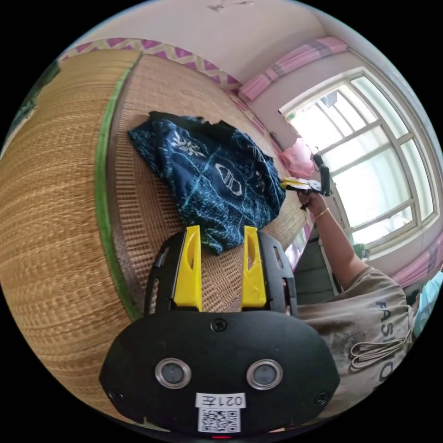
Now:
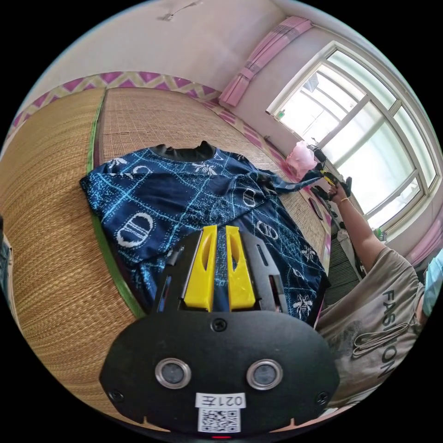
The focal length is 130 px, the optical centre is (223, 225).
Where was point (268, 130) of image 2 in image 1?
[275, 128]
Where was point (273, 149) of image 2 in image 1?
[274, 142]
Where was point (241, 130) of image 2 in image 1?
[248, 116]
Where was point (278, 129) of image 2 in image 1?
[284, 128]
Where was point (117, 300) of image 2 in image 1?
[94, 132]
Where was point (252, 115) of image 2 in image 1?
[264, 111]
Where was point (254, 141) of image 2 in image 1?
[258, 128]
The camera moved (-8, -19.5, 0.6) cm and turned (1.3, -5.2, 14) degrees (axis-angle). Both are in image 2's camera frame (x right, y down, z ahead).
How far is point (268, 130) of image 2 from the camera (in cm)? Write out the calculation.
Match in image 1: (275, 128)
Lens distortion: too large to triangulate
Depth ≈ 121.9 cm
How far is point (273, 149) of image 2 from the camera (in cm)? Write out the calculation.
Match in image 1: (274, 142)
Lens distortion: too large to triangulate
Depth ≈ 115.2 cm
